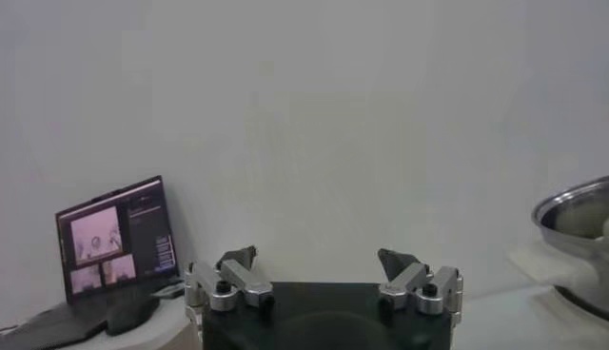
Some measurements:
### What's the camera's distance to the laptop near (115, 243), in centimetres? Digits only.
77.6

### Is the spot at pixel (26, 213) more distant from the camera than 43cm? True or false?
True.

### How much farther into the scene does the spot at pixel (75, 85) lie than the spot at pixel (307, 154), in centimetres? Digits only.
13.3

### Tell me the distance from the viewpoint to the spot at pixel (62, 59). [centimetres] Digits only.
83.9

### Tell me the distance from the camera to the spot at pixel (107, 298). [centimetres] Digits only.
70.5

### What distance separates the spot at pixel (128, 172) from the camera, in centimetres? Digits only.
80.9

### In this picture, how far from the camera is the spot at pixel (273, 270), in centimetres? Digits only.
73.4

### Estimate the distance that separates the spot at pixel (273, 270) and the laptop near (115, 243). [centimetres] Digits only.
40.6

